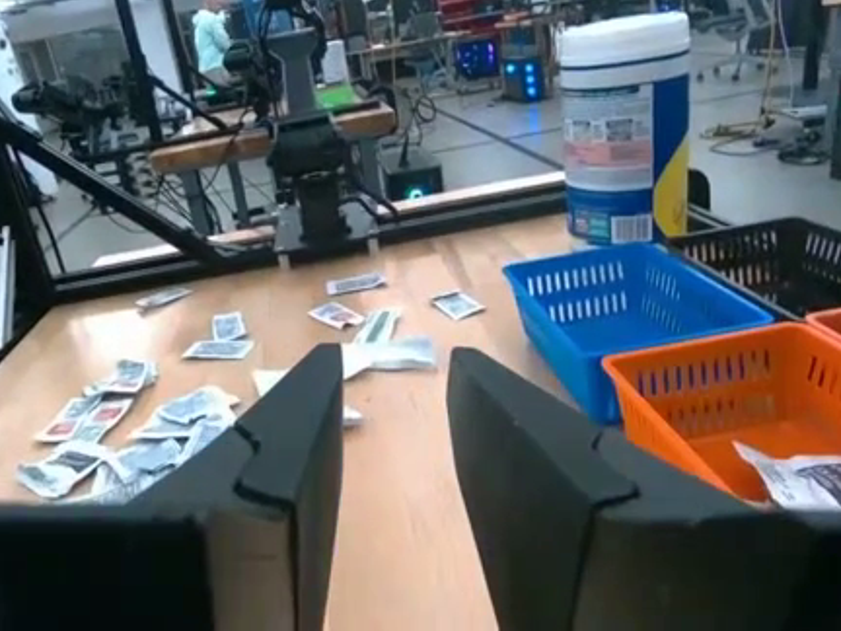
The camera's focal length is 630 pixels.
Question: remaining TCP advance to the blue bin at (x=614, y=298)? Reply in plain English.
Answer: Along where the gripper points, the separation between its tips and the blue bin at (x=614, y=298) is 366 mm.

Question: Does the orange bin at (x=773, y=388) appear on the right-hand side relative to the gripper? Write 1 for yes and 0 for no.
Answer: 1

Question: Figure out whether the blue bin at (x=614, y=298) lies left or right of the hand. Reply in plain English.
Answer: Measured against the claw, the blue bin at (x=614, y=298) lies right.

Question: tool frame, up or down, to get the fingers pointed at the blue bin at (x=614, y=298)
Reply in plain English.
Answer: In the gripper frame, the vertical direction toward the blue bin at (x=614, y=298) is down.

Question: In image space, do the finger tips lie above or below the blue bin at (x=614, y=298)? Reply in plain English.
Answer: The finger tips appear below the blue bin at (x=614, y=298) in the camera image.

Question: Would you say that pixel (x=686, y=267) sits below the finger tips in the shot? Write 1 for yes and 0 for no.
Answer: 0.

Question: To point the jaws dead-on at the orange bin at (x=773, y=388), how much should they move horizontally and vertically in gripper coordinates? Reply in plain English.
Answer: The sideways and vertical offset from the gripper's axis to the orange bin at (x=773, y=388) is 235 mm to the right and 125 mm down.

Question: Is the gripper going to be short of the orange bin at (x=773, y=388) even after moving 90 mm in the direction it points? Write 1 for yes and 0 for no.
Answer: 1

